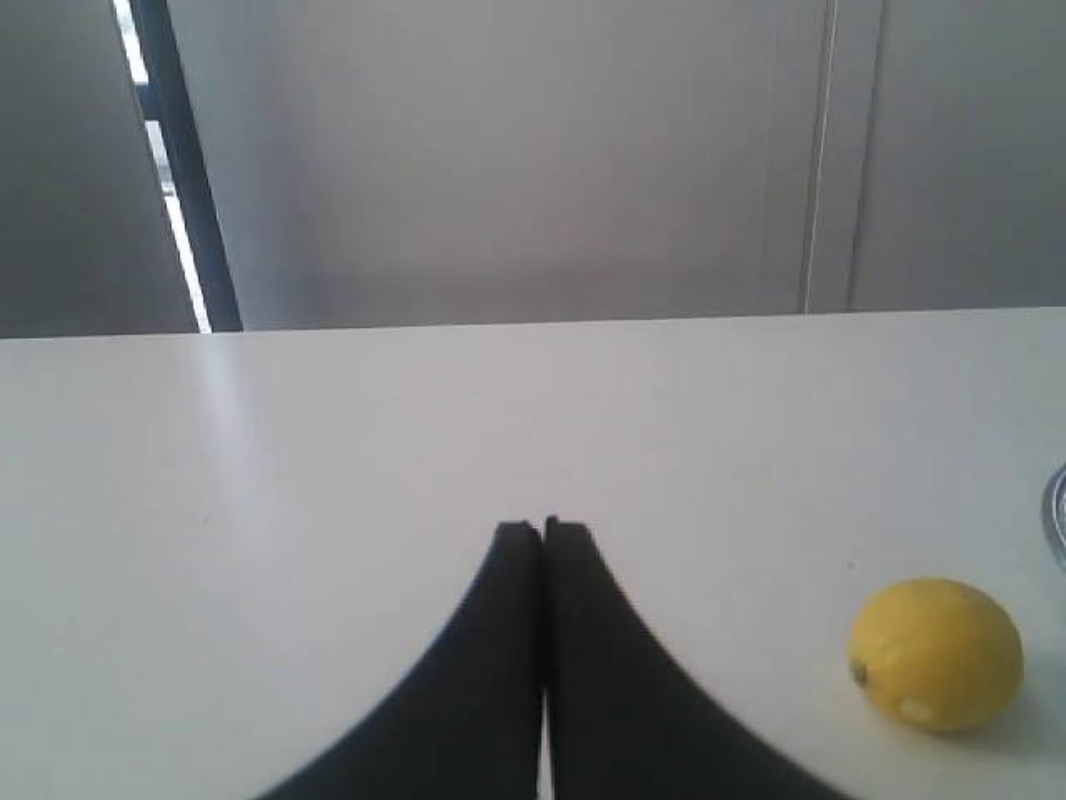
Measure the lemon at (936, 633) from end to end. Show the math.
Physical size ≈ 5.5 cm
Opposite edges: (936, 579), (936, 730)
Size in pixels = 730 - 579 = 151 px
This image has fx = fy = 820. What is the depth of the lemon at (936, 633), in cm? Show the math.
Depth = focal length × physical size / size in pixels = 820 × 5.5 / 151 = 29.9 cm
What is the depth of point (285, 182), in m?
1.089
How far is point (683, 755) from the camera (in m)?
0.064
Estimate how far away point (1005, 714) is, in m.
0.332
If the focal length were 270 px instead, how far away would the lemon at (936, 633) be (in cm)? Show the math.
Depth = focal length × physical size / size in pixels = 270 × 5.5 / 151 = 9.8 cm
